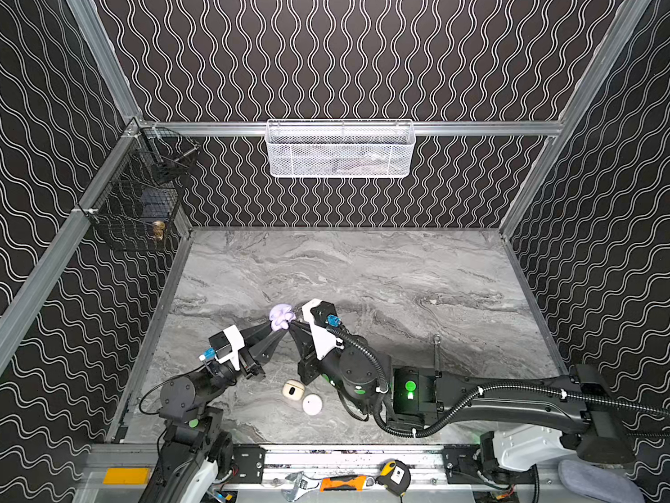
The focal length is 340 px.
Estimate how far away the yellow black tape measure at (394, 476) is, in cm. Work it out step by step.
Actual size ≈ 6.7 cm
Edges: (380, 469), (409, 483)
Size in pixels = √((409 - 380)² + (483 - 469)²) = 32 px
Distance from the camera = focal length × actual size / size in pixels = 340 × 6.7 / 32 = 71.2 cm
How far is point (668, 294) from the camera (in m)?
0.641
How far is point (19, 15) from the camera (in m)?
0.587
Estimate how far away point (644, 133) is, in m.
0.709
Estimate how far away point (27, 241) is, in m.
0.606
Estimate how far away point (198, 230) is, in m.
1.244
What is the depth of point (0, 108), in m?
0.549
